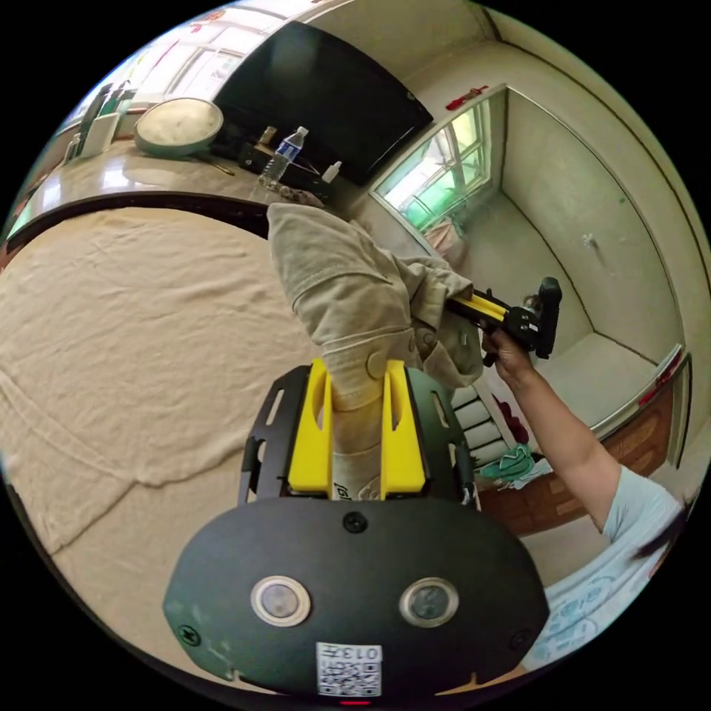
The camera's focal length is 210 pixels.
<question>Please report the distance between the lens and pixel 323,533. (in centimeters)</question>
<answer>4.2 centimeters</answer>
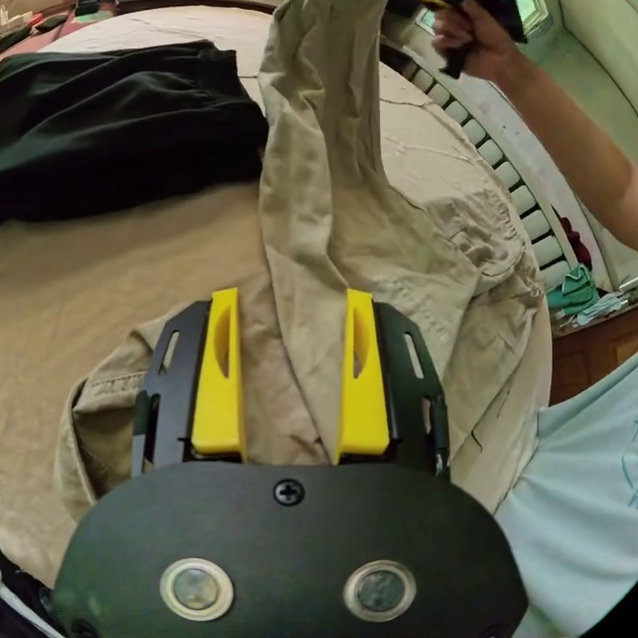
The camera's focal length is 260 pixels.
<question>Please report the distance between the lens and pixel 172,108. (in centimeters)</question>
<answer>15.1 centimeters</answer>
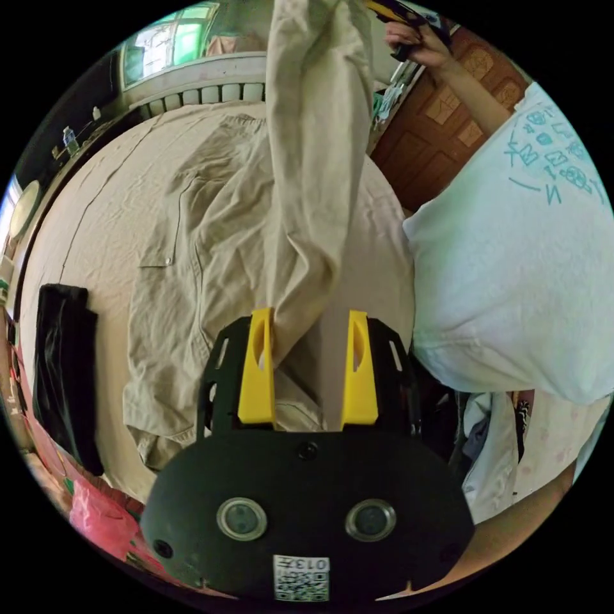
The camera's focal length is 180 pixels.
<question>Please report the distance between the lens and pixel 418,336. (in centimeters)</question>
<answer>29.6 centimeters</answer>
